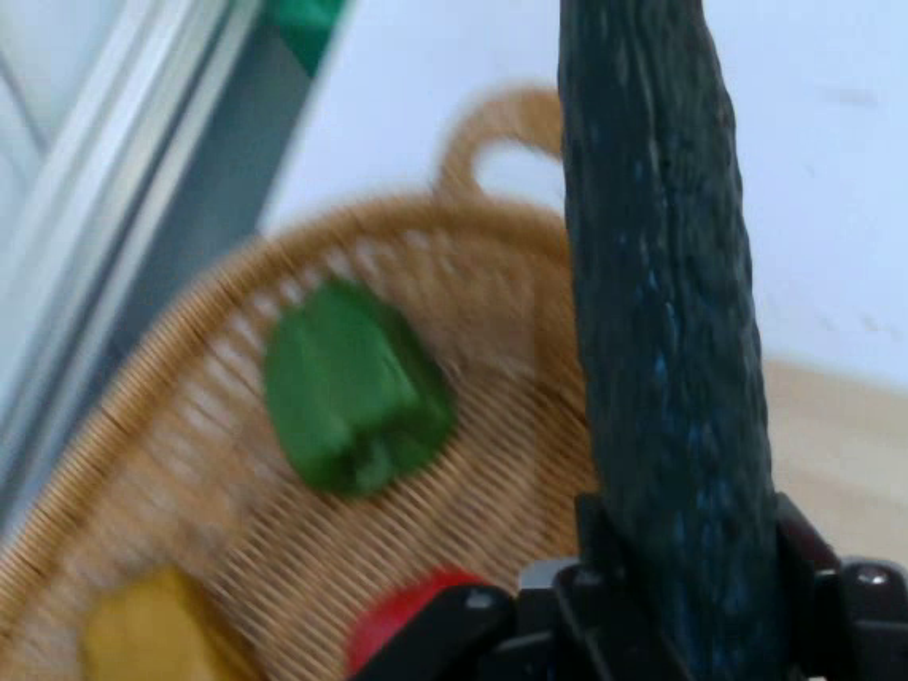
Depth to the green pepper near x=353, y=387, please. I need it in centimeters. 38.3 cm
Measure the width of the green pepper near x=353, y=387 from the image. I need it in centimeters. 7.3 cm
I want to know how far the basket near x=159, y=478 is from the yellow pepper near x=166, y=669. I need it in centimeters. 8.8 cm
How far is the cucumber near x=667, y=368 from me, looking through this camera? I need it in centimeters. 14.4 cm
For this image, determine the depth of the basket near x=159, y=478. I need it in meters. 0.430 m
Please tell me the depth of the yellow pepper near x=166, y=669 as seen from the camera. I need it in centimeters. 37.9 cm
